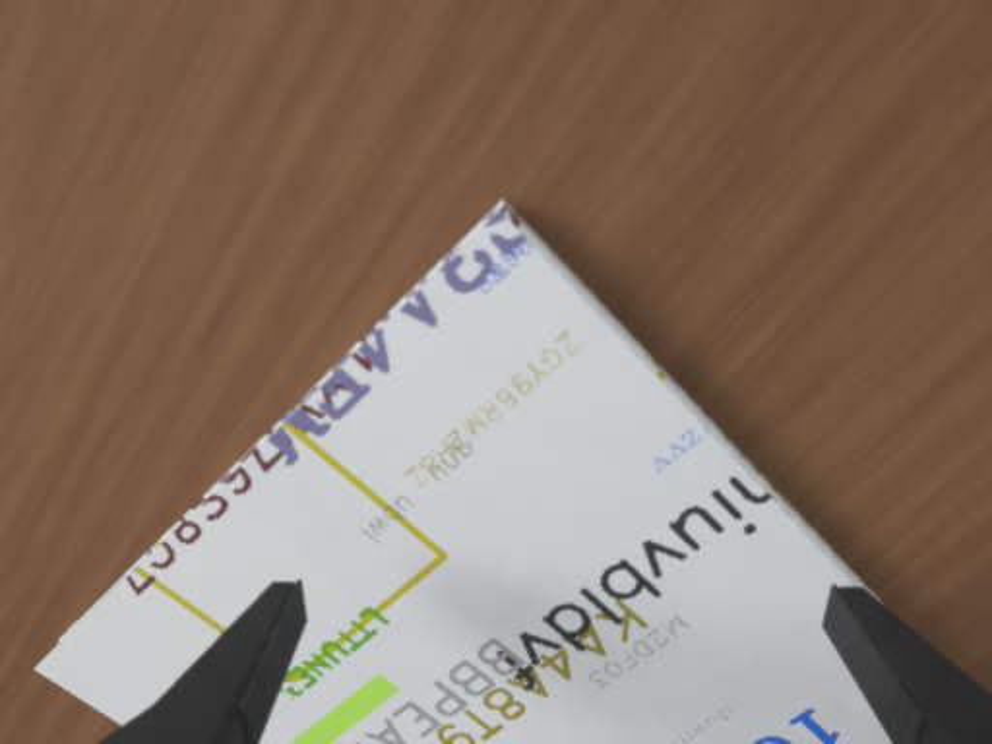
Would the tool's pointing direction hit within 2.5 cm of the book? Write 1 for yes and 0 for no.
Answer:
1
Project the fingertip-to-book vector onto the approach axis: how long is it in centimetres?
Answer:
1.8
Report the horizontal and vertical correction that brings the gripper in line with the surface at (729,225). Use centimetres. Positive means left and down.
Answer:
[-3.0, -6.3]
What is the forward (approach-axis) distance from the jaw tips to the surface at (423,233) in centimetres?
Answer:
2.8
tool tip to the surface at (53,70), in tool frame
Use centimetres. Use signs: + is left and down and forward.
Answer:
[8.9, -8.9, 2.8]
